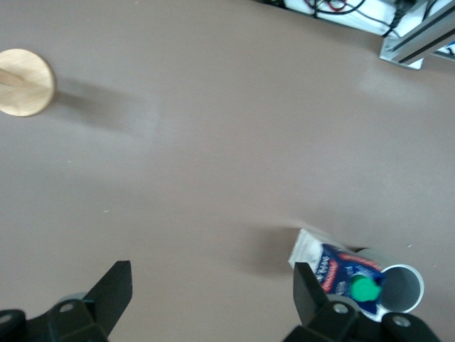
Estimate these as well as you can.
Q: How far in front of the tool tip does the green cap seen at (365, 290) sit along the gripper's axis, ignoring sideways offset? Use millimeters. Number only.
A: 157
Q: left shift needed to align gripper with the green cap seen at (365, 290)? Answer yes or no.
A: no
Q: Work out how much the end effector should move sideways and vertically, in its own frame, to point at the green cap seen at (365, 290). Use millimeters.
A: right 174 / down 91
